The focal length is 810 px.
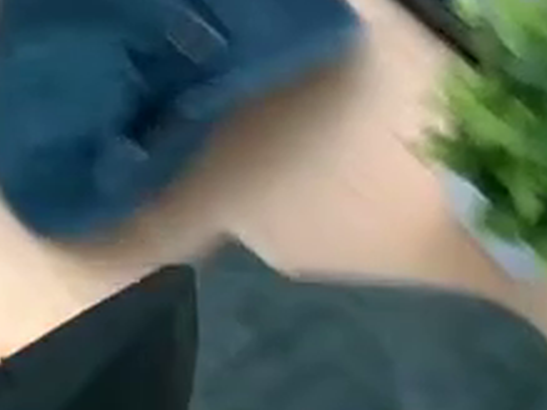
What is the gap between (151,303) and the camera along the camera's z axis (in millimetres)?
91

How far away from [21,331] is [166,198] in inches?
3.96

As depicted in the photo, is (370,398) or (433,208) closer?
(370,398)

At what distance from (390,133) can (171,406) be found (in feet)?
1.219

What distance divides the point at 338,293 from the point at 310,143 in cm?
10.9

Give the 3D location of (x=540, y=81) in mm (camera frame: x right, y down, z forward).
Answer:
(104, -48, 304)

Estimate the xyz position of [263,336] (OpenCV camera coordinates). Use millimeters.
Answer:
(-4, 59, 367)

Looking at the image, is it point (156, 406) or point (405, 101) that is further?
point (405, 101)

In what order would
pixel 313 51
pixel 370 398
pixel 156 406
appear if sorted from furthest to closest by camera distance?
1. pixel 313 51
2. pixel 370 398
3. pixel 156 406

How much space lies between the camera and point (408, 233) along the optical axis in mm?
430

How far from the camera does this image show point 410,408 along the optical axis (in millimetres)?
343

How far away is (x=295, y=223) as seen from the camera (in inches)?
17.19

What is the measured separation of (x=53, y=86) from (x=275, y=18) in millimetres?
132

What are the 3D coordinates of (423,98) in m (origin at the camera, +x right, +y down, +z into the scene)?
(0.088, -0.062, 0.460)

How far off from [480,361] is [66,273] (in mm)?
218

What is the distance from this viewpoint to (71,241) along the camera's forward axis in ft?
1.448

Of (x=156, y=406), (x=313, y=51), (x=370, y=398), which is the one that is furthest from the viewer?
(x=313, y=51)

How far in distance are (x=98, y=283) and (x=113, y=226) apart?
32 millimetres

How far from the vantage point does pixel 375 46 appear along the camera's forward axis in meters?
0.475

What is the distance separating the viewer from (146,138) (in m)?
0.396

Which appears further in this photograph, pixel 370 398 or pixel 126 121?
pixel 126 121

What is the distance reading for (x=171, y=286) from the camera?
96mm

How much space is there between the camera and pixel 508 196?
0.326 meters
